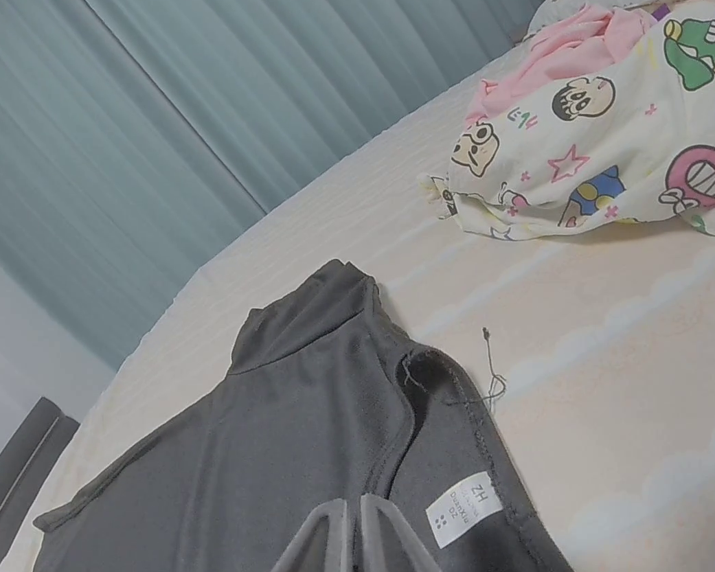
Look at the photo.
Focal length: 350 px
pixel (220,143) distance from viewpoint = 148 centimetres
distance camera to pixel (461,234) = 30 centimetres
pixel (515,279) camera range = 22 centimetres
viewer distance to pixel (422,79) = 137 centimetres
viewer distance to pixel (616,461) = 11 centimetres
